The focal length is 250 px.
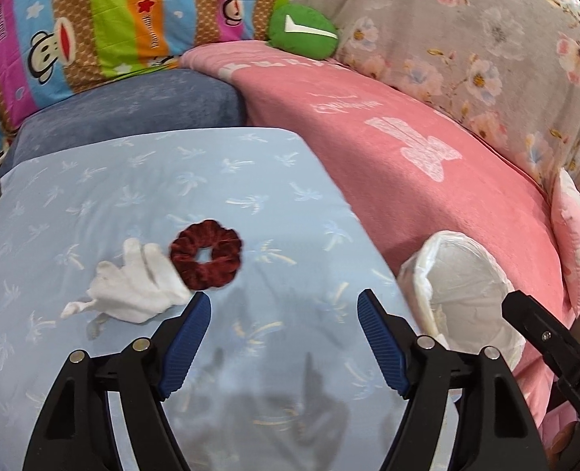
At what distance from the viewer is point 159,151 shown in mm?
364

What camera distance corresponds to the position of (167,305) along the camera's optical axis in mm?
205

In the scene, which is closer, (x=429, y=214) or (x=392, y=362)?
(x=392, y=362)

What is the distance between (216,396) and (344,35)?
53.05 inches

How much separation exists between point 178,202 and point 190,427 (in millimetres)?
266

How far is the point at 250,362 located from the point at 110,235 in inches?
8.74

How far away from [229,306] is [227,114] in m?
0.634

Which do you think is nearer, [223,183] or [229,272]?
[229,272]

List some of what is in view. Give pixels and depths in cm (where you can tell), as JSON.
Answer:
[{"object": "pink blanket", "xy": [420, 158], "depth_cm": 43.8}, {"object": "light blue cushion", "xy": [118, 191], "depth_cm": 29.3}, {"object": "green round cushion", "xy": [304, 32], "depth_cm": 87.0}, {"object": "dark red scrunchie", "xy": [206, 253], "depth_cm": 26.4}, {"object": "floral cover", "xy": [481, 46]}, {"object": "striped monkey-print cover", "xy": [98, 17]}]

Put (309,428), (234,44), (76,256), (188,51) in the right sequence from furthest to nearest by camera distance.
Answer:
1. (234,44)
2. (188,51)
3. (76,256)
4. (309,428)

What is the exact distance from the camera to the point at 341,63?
1.007 metres

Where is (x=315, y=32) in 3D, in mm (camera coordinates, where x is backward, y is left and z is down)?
(-878, -127, -960)

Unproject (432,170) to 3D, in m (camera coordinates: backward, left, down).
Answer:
(-0.423, -0.284, -0.127)

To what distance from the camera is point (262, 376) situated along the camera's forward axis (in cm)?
19.4

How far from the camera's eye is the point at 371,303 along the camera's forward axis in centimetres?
10.1

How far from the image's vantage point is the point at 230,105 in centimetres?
66.3

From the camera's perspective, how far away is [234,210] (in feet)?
1.029

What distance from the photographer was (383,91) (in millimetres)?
744
